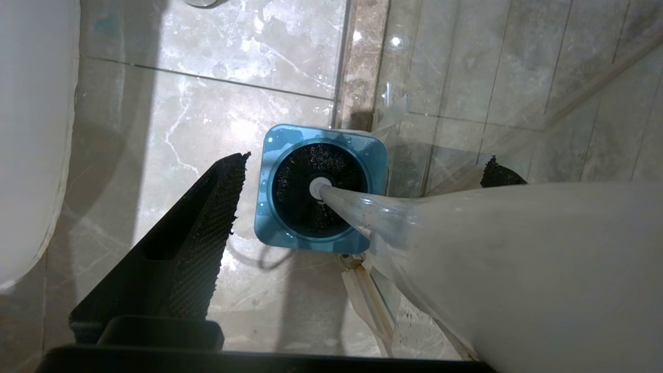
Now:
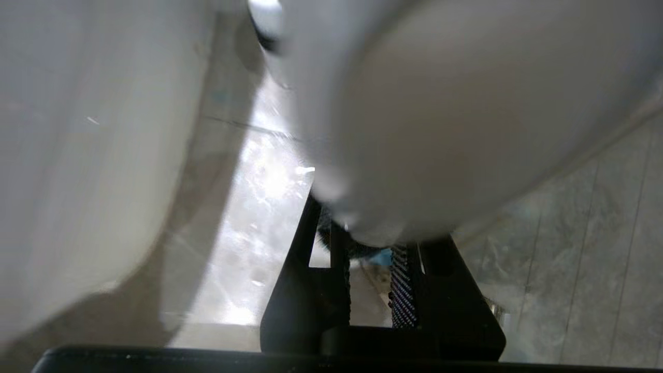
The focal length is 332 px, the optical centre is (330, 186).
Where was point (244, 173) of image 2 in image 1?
[160, 133]
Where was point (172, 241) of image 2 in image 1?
[78, 226]
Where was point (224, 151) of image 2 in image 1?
[129, 106]
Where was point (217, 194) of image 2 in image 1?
[128, 161]
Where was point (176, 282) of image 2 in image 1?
[94, 273]
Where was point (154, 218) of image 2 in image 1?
[45, 200]
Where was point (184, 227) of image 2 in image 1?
[91, 207]
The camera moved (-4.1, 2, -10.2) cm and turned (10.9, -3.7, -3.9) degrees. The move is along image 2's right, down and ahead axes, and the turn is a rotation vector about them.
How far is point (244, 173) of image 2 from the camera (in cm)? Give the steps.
In image 1: (160, 133)
Lens distortion: small
With the camera's turn undone = (160, 133) rotated by (-10.9, 3.7, 3.9) degrees = (190, 187)
Parallax in x = 190 - 244 = -54 px
Pixels from centre = 190 - 330 = -140 px
Depth = (focal length × move right - pixels from centre × move ahead) / parallax = (332 × (-4.1) - (-140) × (-10.2)) / (-54) = (-1361.2 - 1428) / (-54) = -2789.2 / (-54) = 51.7 cm
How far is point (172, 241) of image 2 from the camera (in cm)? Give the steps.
In image 1: (78, 226)
Lens distortion: small
With the camera's turn undone = (78, 226) rotated by (-10.9, 3.7, 3.9) degrees = (98, 272)
Parallax in x = 98 - 172 = -74 px
Pixels from centre = 98 - 330 = -232 px
Depth = (focal length × move right - pixels from centre × move ahead) / parallax = (332 × (-4.1) - (-232) × (-10.2)) / (-74) = (-1361.2 - 2366.4) / (-74) = -3727.6 / (-74) = 50.4 cm
